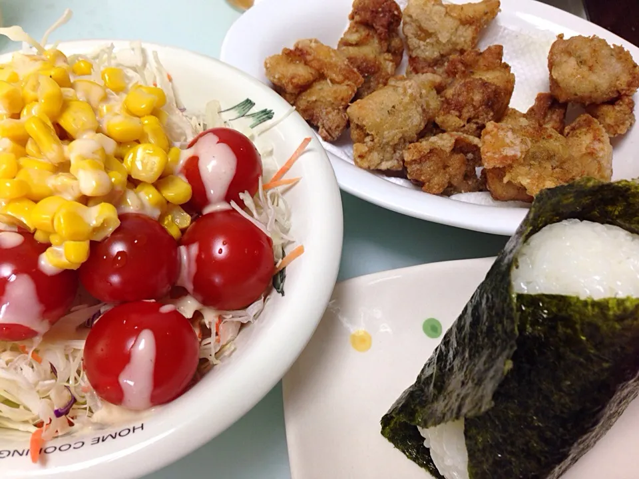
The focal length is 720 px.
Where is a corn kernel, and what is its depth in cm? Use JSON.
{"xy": [45, 139], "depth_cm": 17.9}
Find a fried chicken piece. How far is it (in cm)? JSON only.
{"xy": [542, 156], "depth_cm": 26.3}
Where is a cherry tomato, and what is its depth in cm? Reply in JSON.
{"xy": [140, 354], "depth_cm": 17.1}
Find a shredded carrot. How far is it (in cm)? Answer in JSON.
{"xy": [291, 161], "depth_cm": 20.7}
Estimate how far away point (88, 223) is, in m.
0.173
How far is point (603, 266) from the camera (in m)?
0.180
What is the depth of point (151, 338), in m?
0.172
